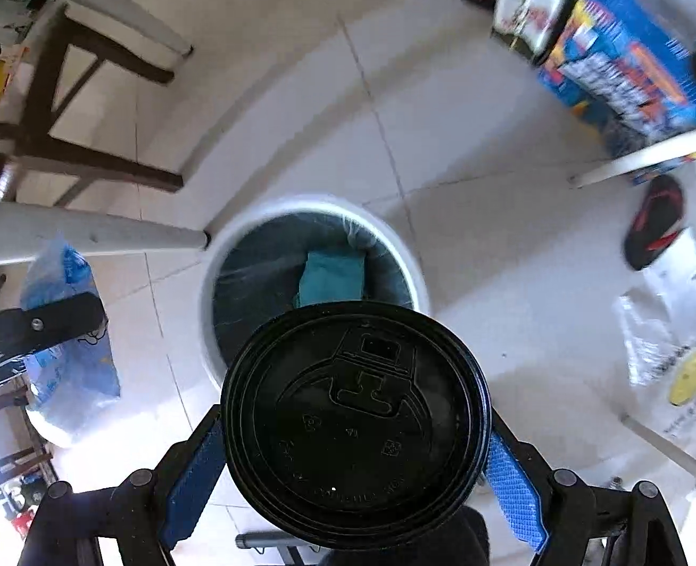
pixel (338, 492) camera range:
8.4cm
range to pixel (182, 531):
5.9cm
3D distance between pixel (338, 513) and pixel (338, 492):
0.7cm
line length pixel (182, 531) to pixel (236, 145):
68.4cm
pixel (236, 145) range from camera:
61.3cm
